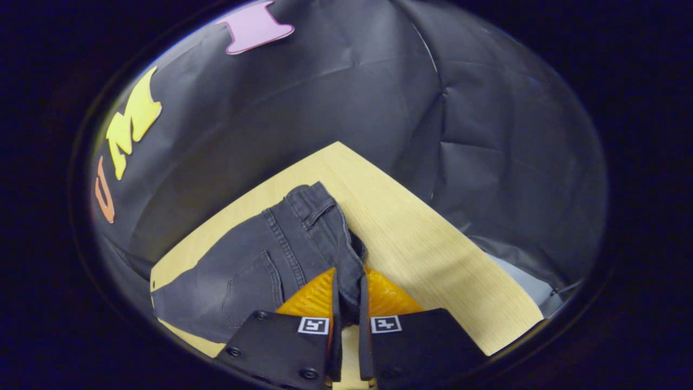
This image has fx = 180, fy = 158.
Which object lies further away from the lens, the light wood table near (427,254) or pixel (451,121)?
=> Pixel (451,121)
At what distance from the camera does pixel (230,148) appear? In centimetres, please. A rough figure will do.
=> 32 centimetres
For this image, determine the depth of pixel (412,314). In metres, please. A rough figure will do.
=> 0.06 metres
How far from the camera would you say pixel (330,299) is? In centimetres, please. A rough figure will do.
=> 9 centimetres
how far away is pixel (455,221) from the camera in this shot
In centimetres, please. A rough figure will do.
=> 75 centimetres
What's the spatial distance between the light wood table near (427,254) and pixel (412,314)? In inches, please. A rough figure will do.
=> 3 inches
